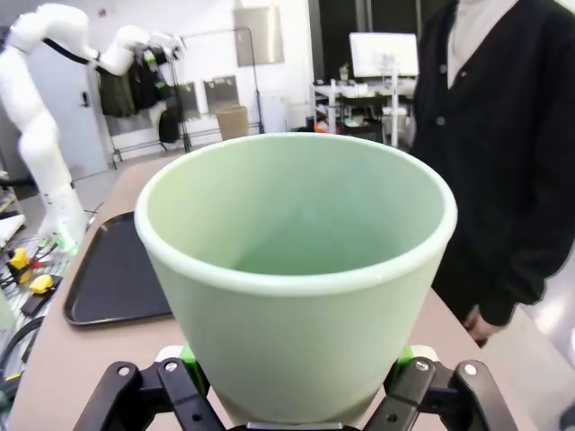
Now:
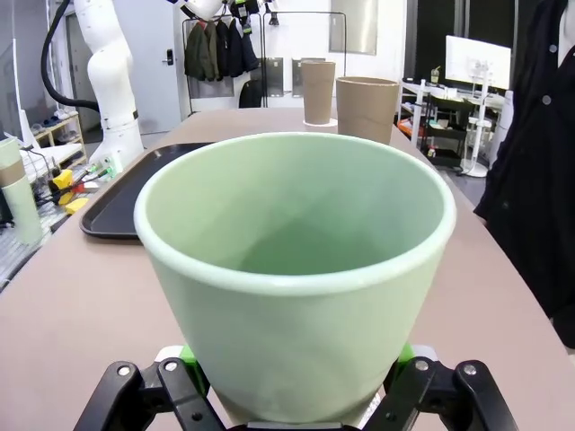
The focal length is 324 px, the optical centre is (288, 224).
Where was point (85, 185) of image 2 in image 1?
[40, 260]
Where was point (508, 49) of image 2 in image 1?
[413, 36]
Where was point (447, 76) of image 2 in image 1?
[356, 74]
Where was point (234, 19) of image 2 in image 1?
[143, 54]
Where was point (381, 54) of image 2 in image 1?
[289, 61]
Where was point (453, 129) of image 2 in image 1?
[368, 124]
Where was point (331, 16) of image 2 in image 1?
[236, 33]
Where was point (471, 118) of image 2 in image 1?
[385, 110]
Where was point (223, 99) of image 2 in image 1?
[142, 131]
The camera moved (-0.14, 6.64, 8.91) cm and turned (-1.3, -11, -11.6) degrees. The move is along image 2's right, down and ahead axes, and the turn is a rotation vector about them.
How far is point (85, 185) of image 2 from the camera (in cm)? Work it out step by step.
Same point in image 1: (40, 260)
Lens distortion: too large to triangulate
Estimated depth ≈ 79.3 cm
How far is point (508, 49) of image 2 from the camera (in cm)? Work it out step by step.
Same point in image 1: (413, 36)
Lens distortion: too large to triangulate
Estimated depth ≈ 220.8 cm
